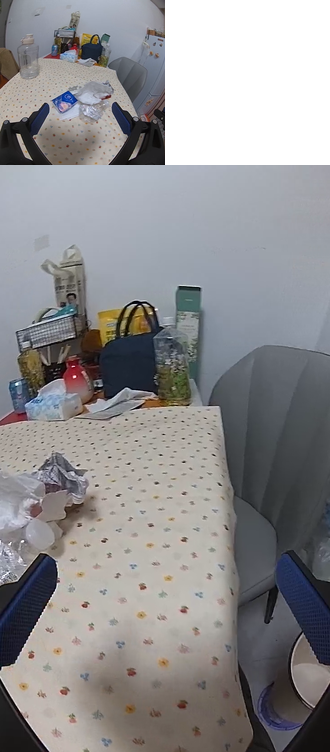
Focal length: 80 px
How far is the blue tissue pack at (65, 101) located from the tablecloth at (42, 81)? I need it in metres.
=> Approximately 0.191 m
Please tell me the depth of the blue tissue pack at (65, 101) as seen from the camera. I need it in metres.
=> Approximately 0.244 m
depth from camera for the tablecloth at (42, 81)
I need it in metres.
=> Approximately 0.353 m
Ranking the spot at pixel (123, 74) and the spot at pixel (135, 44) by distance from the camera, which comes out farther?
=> The spot at pixel (135, 44)
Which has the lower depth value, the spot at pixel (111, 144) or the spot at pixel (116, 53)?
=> The spot at pixel (111, 144)
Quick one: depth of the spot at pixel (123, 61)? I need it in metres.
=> Approximately 0.776 m
